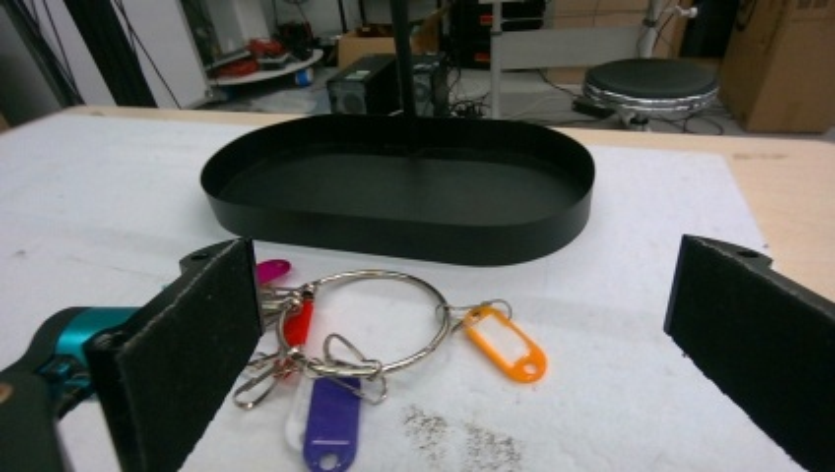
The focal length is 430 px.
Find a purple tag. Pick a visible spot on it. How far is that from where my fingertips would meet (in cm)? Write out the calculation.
Where the fingertips would meet: pixel (450, 260), depth ≈ 11.2 cm
Purple tag: pixel (331, 431), depth ≈ 17.6 cm
Forward = object depth - fingertip depth = 17.6 - 11.2 = 6.4 cm
Right of the fingertips ≈ -4.4 cm
Down from the fingertips ≈ 7.4 cm
Straight-line distance = sqrt(forward^2 + right^2 + down^2) = sqrt(6.4^2 + (-4.4)^2 + 7.4^2) = 10.7 cm
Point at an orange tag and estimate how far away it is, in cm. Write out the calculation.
Pixel: (514, 353)
Edges: (471, 309), (538, 376)
Apparent size = sqrt((538 - 471)^2 + (376 - 309)^2) = 95 px
True size ≈ 4.7 cm
Depth = focal length * true size / apparent size = 430 * 4.7 / 95 = 21.3 cm
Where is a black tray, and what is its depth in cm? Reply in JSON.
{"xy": [453, 191], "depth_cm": 33.2}
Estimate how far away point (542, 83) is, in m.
2.532
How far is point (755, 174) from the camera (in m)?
0.337
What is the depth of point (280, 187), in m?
0.359
